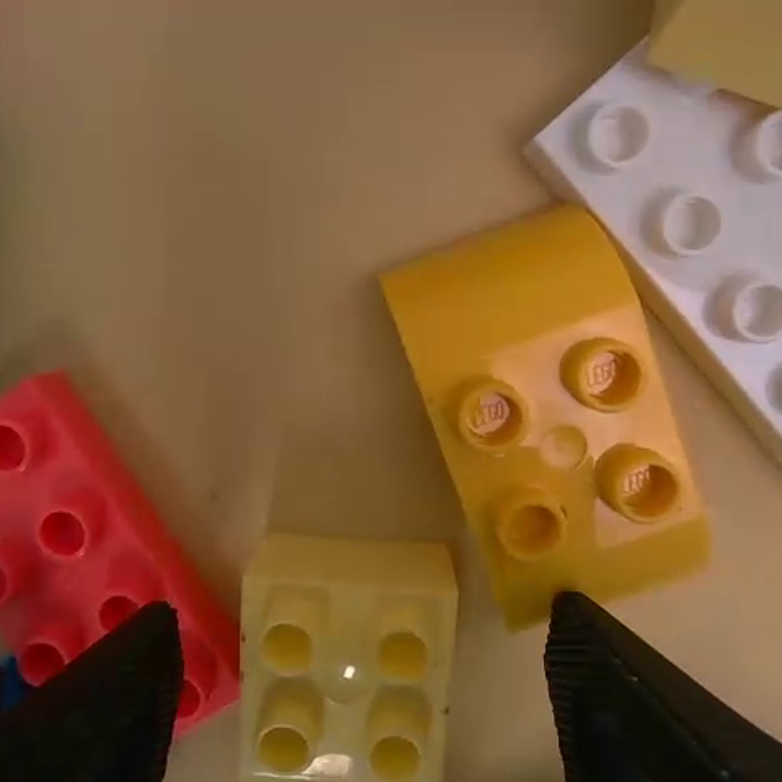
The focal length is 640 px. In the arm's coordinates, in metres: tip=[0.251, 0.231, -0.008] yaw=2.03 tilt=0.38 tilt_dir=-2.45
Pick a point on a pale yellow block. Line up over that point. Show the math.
Pale yellow block: at (347, 657)
Going straight down, the gripper lands at: (366, 630)
Offset right in the image: about -0.003 m
Offset up in the image: about -0.004 m
Image right, in the arm's axes = (cos(yaw), sin(yaw)) = (cos(2.03), sin(2.03)) = (-0.443, 0.896)
Image up, in the arm's axes = (-sin(yaw), cos(yaw)) = (-0.896, -0.443)
Move = offset right * image right + offset up * image up = -0.003 * (-0.443, 0.896) + (-0.004) * (-0.896, -0.443) = (0.005, -0.001) m
Goal = tip + move = (0.251, 0.231) + (0.005, -0.001) = (0.256, 0.230) m
Distance to move = sqrt(0.005^2 + (-0.001)^2) = 0.005 m
Lined up before moving (within 0.02 m)? 0.005 < 0.02, so yes
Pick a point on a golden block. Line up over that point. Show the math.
Golden block: at (546, 411)
Going straight down, the gripper lands at: (366, 630)
Offset right in the image: about 0.026 m
Offset up in the image: about 0.033 m
Image right, in the arm's axes = (cos(yaw), sin(yaw)) = (cos(2.03), sin(2.03)) = (-0.443, 0.896)
Image up, in the arm's axes = (-sin(yaw), cos(yaw)) = (-0.896, -0.443)
Move = offset right * image right + offset up * image up = 0.026 * (-0.443, 0.896) + 0.033 * (-0.896, -0.443) = (-0.041, 0.009) m
Goal = tip + move = (0.251, 0.231) + (-0.041, 0.009) = (0.210, 0.240) m
Distance to move = sqrt((-0.041)^2 + 0.009^2) = 0.042 m
Lined up before moving (within 0.02 m)? 0.042 >= 0.02, so no
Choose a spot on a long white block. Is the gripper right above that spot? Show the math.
Long white block: at (743, 263)
Going straight down, the gripper lands at: (366, 630)
Offset right in the image: about 0.057 m
Offset up in the image: about 0.054 m
Image right, in the arm's axes = (cos(yaw), sin(yaw)) = (cos(2.03), sin(2.03)) = (-0.443, 0.896)
Image up, in the arm's axes = (-sin(yaw), cos(yaw)) = (-0.896, -0.443)
Move = offset right * image right + offset up * image up = 0.057 * (-0.443, 0.896) + 0.054 * (-0.896, -0.443) = (-0.074, 0.027) m
Goal = tip + move = (0.251, 0.231) + (-0.074, 0.027) = (0.177, 0.258) m
Distance to move = sqrt((-0.074)^2 + 0.027^2) = 0.079 m
Lined up (within 0.02 m)? 0.079 >= 0.02, so no
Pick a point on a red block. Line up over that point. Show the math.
Red block: at (69, 526)
Going straight down, the gripper lands at: (366, 630)
Offset right in the image: about -0.050 m
Offset up in the image: about 0.012 m
Image right, in the arm's axes = (cos(yaw), sin(yaw)) = (cos(2.03), sin(2.03)) = (-0.443, 0.896)
Image up, in the arm's axes = (-sin(yaw), cos(yaw)) = (-0.896, -0.443)
Move = offset right * image right + offset up * image up = -0.050 * (-0.443, 0.896) + 0.012 * (-0.896, -0.443) = (0.011, -0.050) m
Goal = tip + move = (0.251, 0.231) + (0.011, -0.050) = (0.262, 0.181) m
Distance to move = sqrt(0.011^2 + (-0.050)^2) = 0.051 m
Lined up before moving (within 0.02 m)? 0.051 >= 0.02, so no
